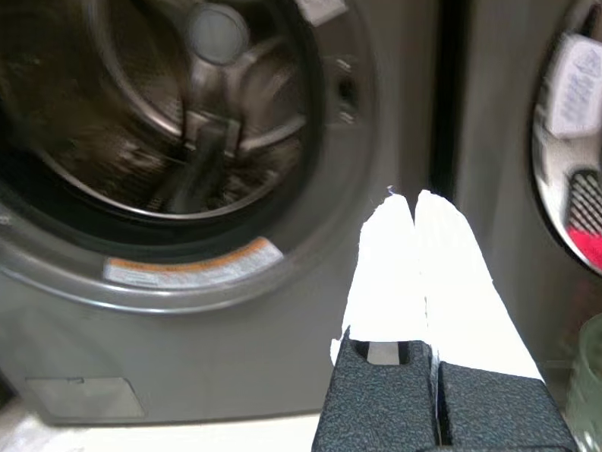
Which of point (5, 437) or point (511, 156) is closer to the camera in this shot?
point (511, 156)

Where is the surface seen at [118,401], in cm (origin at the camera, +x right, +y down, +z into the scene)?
(-29.0, 28.2, 83.3)

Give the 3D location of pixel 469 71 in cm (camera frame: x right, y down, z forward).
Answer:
(17.6, -16.2, 49.4)

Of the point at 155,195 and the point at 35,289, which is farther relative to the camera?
the point at 155,195

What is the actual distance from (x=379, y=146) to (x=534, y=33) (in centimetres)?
19.6

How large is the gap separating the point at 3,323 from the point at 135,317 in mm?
188

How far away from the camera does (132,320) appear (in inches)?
28.22

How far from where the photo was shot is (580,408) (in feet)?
1.782

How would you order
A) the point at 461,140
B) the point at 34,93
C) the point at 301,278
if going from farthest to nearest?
the point at 34,93, the point at 301,278, the point at 461,140

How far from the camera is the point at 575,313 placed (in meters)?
0.636

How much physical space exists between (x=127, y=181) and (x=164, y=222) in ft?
0.813

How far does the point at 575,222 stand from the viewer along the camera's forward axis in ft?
1.774

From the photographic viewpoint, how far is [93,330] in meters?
0.732

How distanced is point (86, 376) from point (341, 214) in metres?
0.485

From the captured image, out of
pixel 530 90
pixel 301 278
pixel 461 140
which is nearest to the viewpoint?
pixel 530 90

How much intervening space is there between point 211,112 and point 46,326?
549mm

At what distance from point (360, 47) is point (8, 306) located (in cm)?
57.8

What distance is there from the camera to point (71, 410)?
0.863 meters

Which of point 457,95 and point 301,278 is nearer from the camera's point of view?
point 457,95

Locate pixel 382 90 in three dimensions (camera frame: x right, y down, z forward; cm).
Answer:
(8.6, -14.2, 50.8)

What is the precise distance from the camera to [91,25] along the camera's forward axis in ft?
3.280

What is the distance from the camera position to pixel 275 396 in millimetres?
819

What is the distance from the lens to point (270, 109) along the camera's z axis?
1.084 metres
